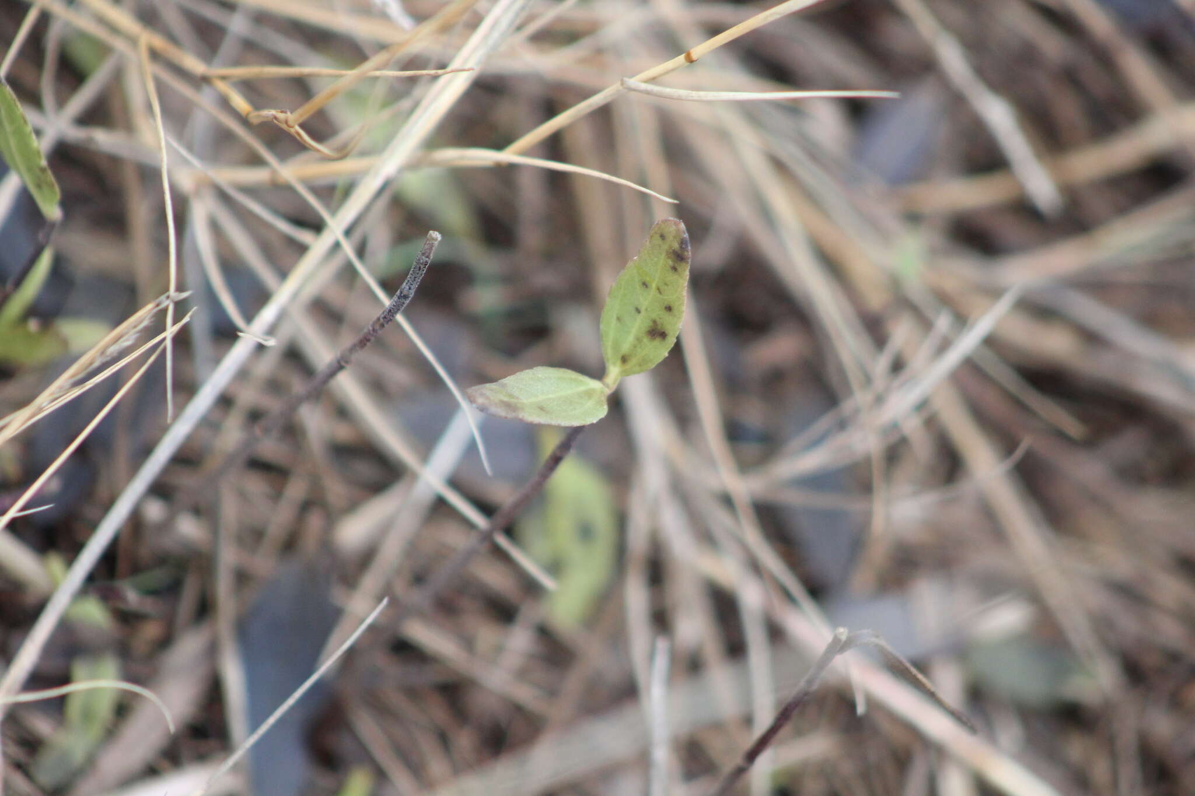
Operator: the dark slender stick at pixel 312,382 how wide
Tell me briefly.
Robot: That'd be about 0.3 cm.
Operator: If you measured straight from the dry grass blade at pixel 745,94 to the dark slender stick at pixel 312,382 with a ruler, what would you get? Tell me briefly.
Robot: Looks like 9.1 cm.
